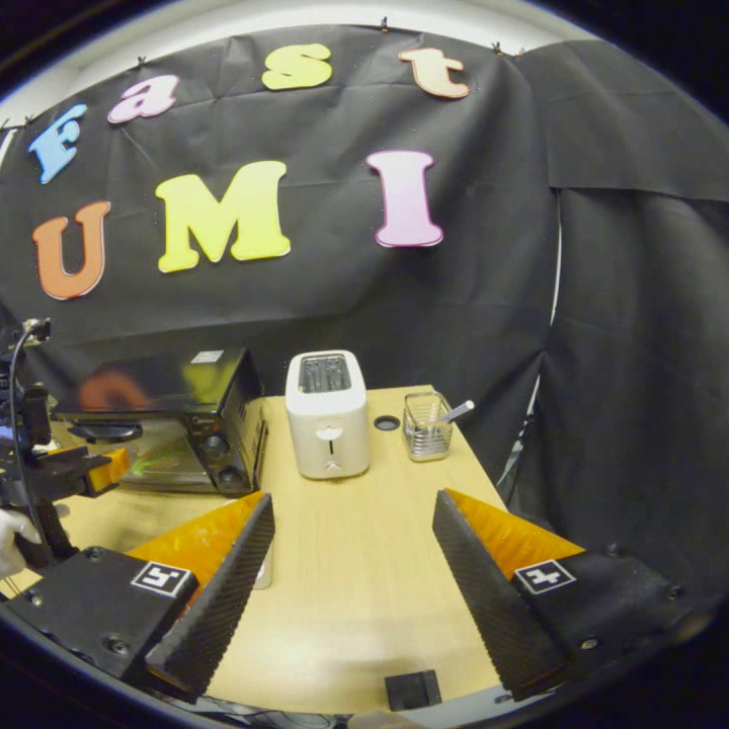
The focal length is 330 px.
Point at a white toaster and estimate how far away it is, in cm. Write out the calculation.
Position in the image: (325, 396)
Edges: (288, 418), (366, 411)
Size in pixels = √((366 - 288)² + (418 - 411)²) = 78 px
Physical size ≈ 11.6 cm
Depth = focal length · physical size / size in pixels = 330 · 11.6 / 78 = 49.1 cm
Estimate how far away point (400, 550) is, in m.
0.376
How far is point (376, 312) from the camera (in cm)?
82.8
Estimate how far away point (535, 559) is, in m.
0.073
